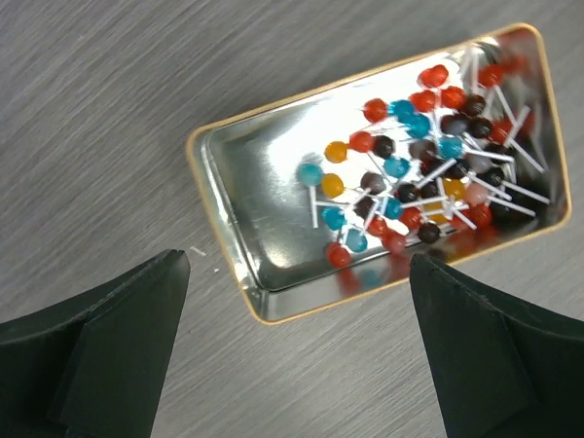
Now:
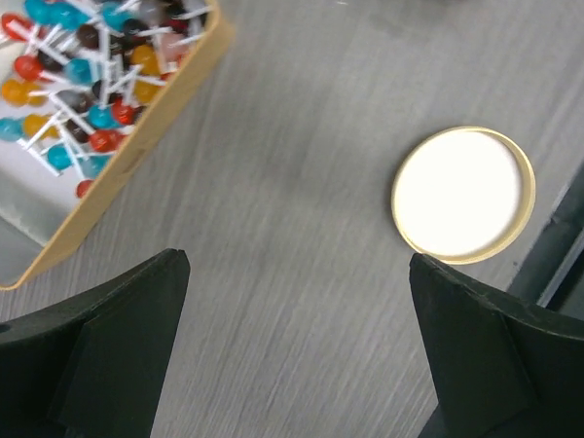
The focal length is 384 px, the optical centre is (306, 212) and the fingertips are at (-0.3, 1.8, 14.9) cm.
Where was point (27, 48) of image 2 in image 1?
[370, 127]
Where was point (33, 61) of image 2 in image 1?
[369, 140]
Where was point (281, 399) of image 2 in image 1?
out of view
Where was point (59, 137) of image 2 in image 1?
[346, 204]
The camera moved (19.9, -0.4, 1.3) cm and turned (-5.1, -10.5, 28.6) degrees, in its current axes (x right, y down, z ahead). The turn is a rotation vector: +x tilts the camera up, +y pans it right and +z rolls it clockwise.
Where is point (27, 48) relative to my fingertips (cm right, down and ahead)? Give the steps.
Same point in image 1: (370, 127)
Lens distortion: small
Without the rotation = (370, 127) rotated by (5.1, 10.5, -28.6) degrees = (384, 48)
Disparity in x = 384 - 27 = 357 px
Pixels from centre = 384 - 306 = 78 px
Depth = (focal length × move right - pixels from centre × move ahead) / disparity = (384 × 19.9 - 78 × 1.3) / 357 = (7641.6 - 101.4) / 357 = 7540.2 / 357 = 21.1 cm
Right of the camera ≈ -15.6 cm
Down from the camera ≈ -9.2 cm
From the fingertips = (right, down, depth) - fingertips = (-15.6, -9.2, 21.1) - (-0.3, 1.8, 14.9) = (-15.3, -11.0, 6.2) cm
Would the fingertips close on that exact spot? no
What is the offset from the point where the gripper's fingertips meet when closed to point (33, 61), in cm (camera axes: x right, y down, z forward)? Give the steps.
Same point in image 1: (369, 140)
Lens distortion: small
Without the rotation = (369, 140) rotated by (5.1, 10.5, -28.6) degrees = (389, 61)
Disparity in x = 389 - 33 = 356 px
Pixels from centre = 389 - 306 = 83 px
Depth = (focal length × move right - pixels from centre × move ahead) / disparity = (384 × 19.9 - 83 × 1.3) / 356 = (7641.6 - 107.9) / 356 = 7533.7 / 356 = 21.2 cm
Right of the camera ≈ -15.3 cm
Down from the camera ≈ -8.4 cm
From the fingertips = (right, down, depth) - fingertips = (-15.3, -8.4, 21.2) - (-0.3, 1.8, 14.9) = (-15.0, -10.2, 6.3) cm
Would the fingertips close on that exact spot? no
